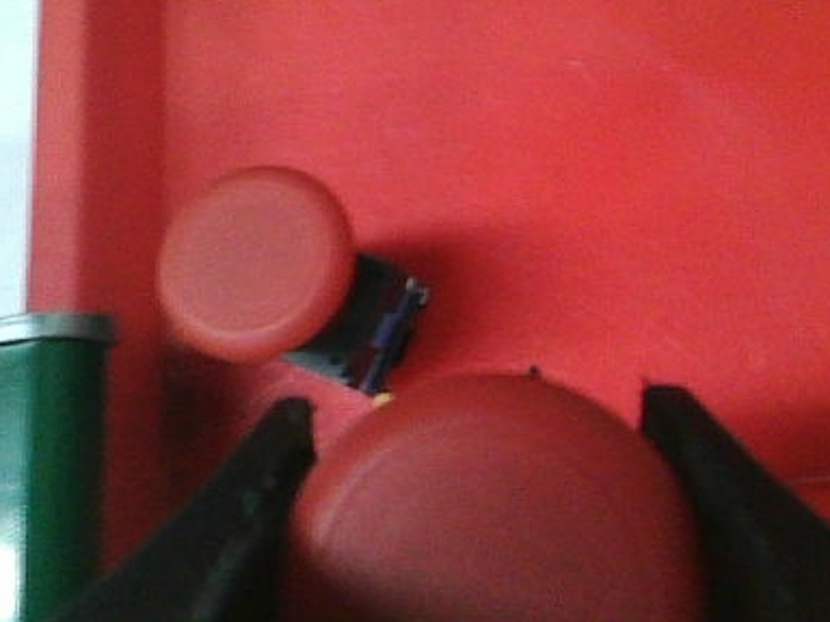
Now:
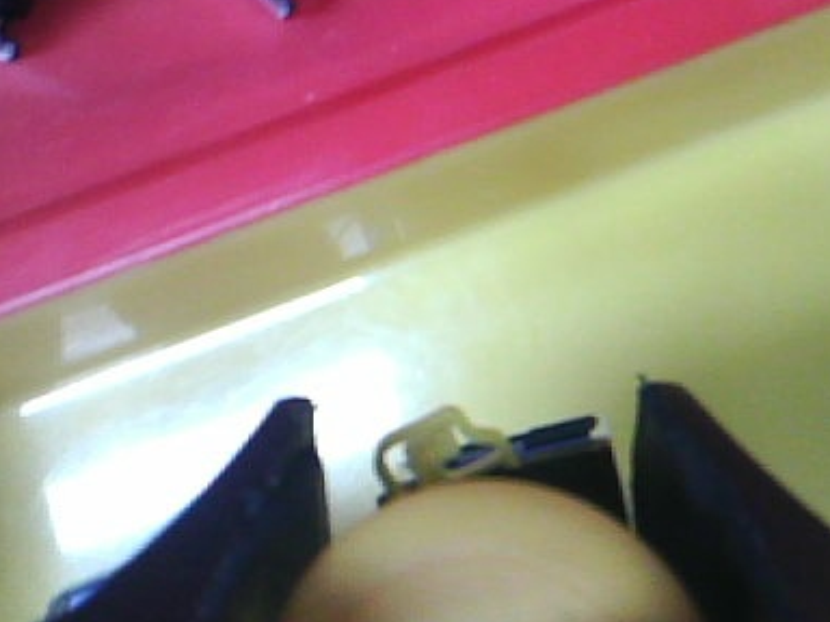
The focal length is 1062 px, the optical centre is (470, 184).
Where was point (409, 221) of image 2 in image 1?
out of view
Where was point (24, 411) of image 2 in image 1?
out of view
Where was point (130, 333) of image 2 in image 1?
out of view
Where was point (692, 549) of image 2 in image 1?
on the gripper
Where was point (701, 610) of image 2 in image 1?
on the gripper
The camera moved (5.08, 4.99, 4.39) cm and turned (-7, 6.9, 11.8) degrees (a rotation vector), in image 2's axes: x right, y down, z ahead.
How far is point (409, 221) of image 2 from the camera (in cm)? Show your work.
In image 1: out of view, so can't triangulate
Depth ≈ 20.7 cm
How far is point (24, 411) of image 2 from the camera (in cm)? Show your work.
In image 1: out of view, so can't triangulate
Depth ≈ 21.5 cm
